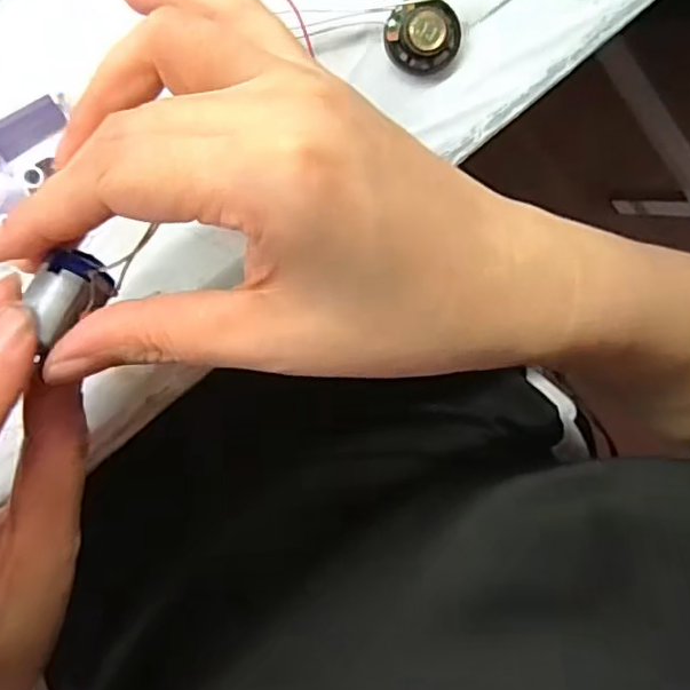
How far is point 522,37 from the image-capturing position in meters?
0.240

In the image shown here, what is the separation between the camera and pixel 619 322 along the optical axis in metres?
0.207

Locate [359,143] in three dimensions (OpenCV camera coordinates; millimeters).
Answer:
(3, -46, 153)

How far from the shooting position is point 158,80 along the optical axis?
0.168 metres

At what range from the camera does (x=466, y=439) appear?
1.238 ft

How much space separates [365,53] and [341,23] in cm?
1.3

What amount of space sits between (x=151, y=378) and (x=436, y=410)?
0.173 m

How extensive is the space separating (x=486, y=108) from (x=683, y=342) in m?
0.102

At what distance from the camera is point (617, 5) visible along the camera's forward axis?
0.795 feet

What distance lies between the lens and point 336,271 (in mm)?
155

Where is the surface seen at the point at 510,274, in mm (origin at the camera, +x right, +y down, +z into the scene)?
(41, -20, 179)

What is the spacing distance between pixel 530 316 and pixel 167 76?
0.112 metres

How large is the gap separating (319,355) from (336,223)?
37 mm

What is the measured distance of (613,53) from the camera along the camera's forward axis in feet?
2.582

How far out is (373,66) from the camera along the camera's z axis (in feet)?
0.768

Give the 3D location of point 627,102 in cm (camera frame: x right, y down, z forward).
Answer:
(32.9, -29.2, 81.2)

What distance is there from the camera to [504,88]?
0.242 metres
